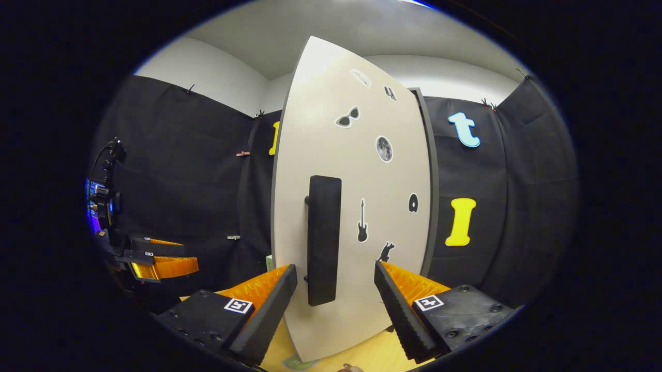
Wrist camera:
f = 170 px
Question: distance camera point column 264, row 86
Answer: around 130.7 centimeters

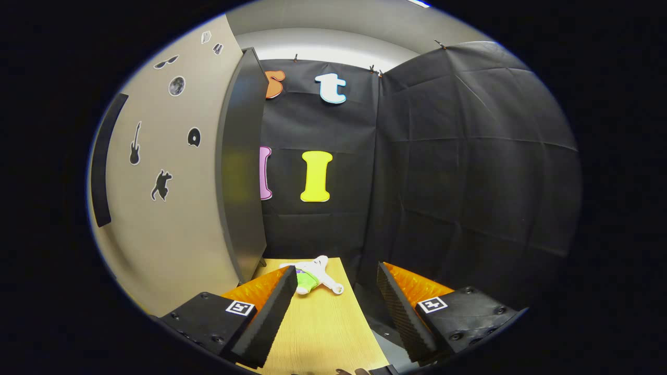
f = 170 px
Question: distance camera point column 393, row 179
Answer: around 79.7 centimeters

